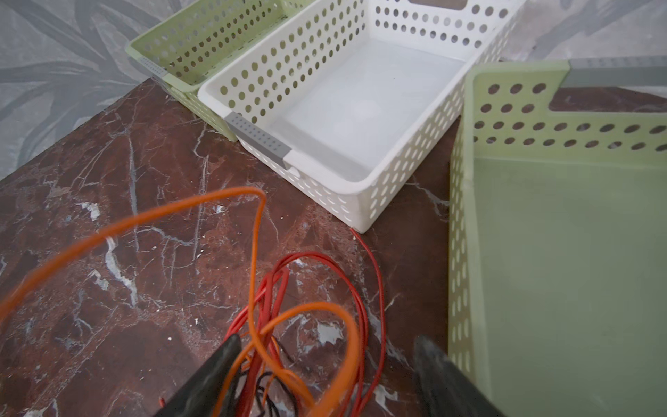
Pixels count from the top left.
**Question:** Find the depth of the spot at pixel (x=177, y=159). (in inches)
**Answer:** 12.8 inches.

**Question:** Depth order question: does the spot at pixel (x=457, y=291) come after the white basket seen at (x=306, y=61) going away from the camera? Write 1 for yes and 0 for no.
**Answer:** 0

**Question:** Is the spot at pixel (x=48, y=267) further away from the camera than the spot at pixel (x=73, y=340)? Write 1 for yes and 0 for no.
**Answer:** 1

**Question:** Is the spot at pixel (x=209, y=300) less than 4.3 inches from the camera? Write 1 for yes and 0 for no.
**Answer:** 0

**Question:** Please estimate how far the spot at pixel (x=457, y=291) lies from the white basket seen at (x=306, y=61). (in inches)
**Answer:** 12.1 inches.

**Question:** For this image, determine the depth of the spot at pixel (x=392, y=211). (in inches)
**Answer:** 9.0 inches.

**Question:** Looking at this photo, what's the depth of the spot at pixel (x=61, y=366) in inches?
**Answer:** 8.4 inches.

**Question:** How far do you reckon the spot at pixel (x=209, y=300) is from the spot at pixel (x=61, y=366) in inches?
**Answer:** 5.7 inches.

